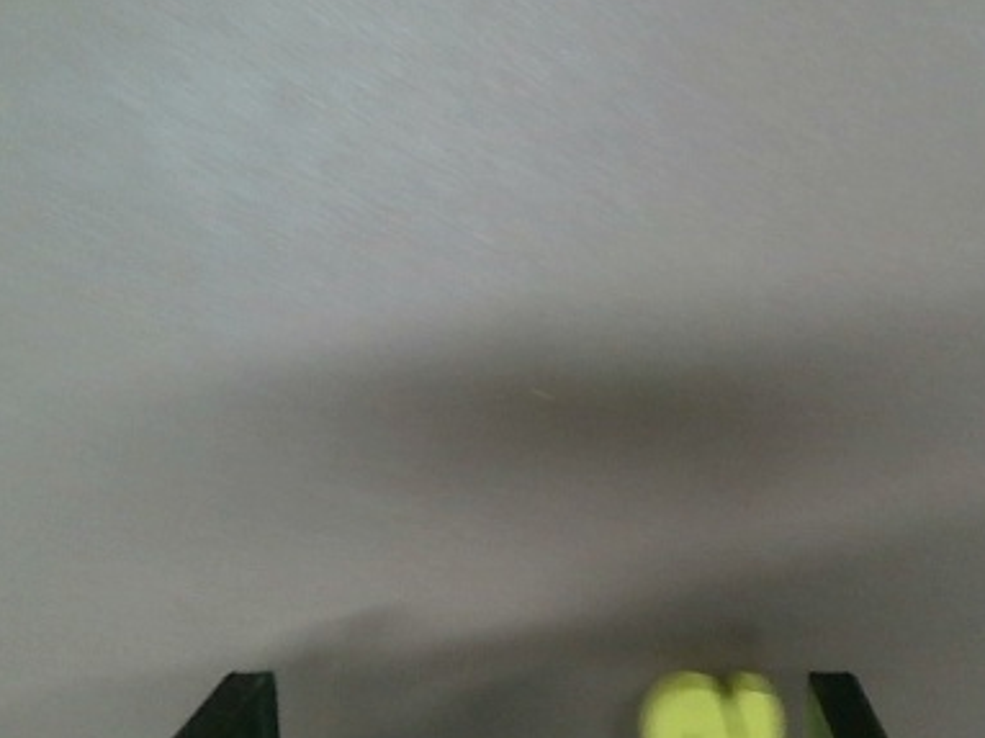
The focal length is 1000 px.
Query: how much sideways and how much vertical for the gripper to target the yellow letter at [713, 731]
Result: Right 3.1 centimeters and down 1.5 centimeters
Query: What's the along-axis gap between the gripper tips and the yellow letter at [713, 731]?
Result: Roughly 1.9 centimeters
